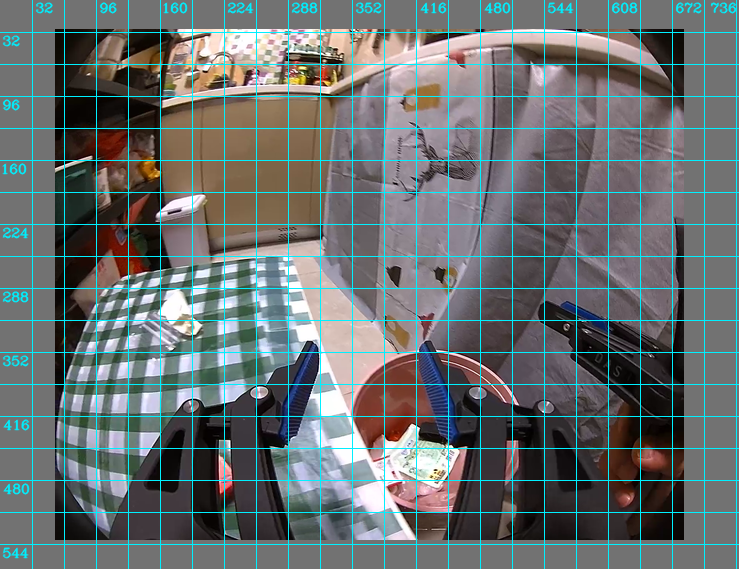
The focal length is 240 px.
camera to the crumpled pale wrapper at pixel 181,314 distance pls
0.26 metres
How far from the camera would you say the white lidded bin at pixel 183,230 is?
0.71 metres
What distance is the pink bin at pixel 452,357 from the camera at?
0.36 metres
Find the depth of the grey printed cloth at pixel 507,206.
0.28 metres
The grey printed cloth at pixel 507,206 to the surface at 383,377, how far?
0.30 metres
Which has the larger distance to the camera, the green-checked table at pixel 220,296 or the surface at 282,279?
the surface at 282,279
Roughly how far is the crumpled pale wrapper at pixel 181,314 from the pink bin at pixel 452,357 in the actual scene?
0.42 metres
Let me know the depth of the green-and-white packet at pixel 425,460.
0.35 metres
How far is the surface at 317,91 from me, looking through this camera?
0.83 metres
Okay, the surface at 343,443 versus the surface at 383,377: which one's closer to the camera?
the surface at 343,443
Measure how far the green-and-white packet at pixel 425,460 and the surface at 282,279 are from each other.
0.43 metres
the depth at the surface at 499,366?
0.37 metres
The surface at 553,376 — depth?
0.27 metres
